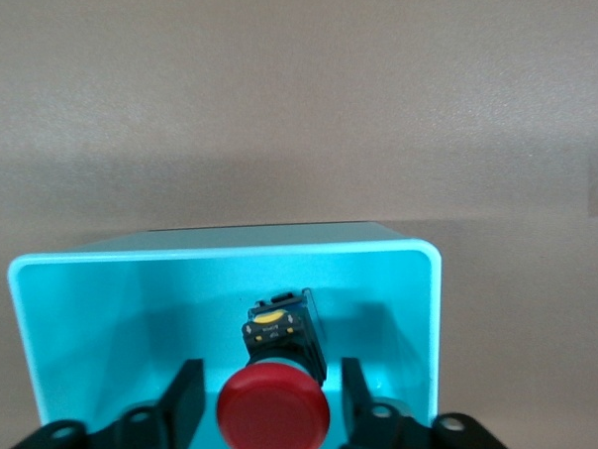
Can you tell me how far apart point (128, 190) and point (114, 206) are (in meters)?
0.011

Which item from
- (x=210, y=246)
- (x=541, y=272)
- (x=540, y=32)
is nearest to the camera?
(x=210, y=246)

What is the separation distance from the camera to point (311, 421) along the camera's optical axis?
122 millimetres

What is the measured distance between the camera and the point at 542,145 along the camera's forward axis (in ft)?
0.587

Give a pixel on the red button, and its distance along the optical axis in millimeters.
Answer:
(273, 416), 123 millimeters

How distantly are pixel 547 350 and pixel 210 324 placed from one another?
0.177 m

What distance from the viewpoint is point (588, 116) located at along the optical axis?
17.5 centimetres

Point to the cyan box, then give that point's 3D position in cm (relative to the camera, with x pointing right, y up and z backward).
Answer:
[226, 254], at (-2.4, -1.0, -12.4)

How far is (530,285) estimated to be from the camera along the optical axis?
192 millimetres

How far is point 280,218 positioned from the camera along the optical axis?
0.191 meters

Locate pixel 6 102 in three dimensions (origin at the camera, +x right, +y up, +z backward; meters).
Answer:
(-0.144, 0.060, -0.188)

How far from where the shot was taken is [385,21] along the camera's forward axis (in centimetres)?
17.2

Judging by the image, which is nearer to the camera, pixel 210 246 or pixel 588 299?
pixel 210 246

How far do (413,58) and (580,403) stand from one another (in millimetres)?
200

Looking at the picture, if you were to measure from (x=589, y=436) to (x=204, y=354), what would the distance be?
214mm

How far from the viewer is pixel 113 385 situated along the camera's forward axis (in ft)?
0.577

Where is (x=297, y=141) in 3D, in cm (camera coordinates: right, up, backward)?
(-0.1, 4.0, -18.4)

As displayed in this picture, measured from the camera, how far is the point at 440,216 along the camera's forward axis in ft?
0.615

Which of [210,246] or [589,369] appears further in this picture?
[589,369]
